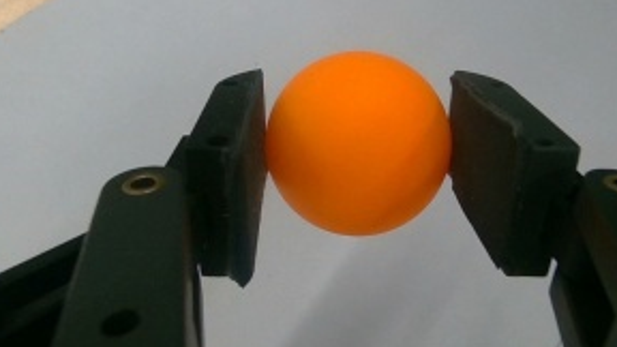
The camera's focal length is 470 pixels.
Q: The orange ball is how far from the camera? Measure in cm.
A: 9.3
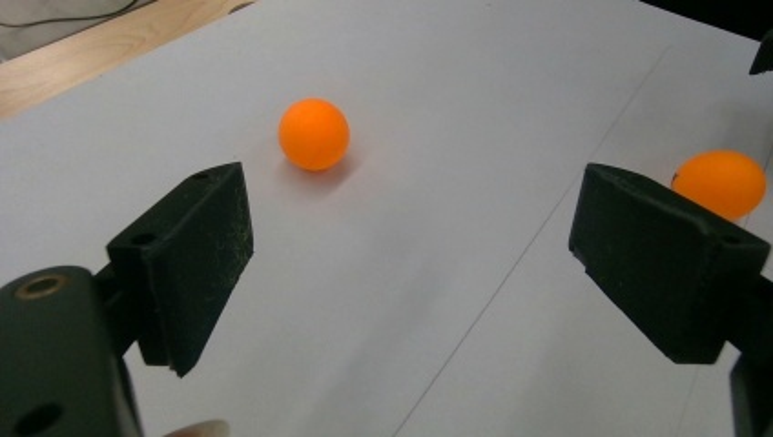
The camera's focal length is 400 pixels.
Q: The orange ball at <312, 124> is how far from the camera? Measure in cm.
A: 20.8
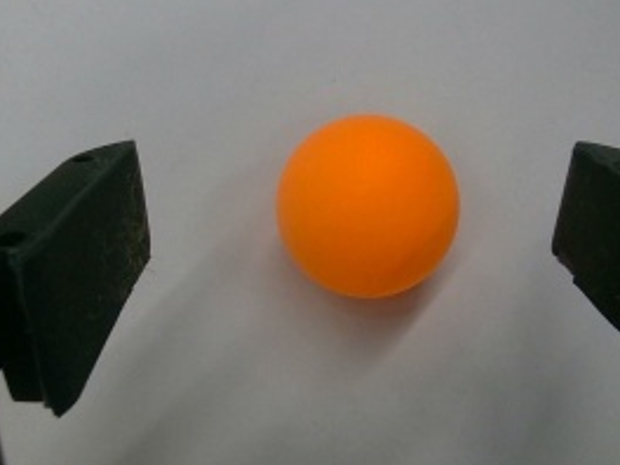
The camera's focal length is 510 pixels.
Q: The orange ball is how far from the camera? Measure in cm.
A: 9.5
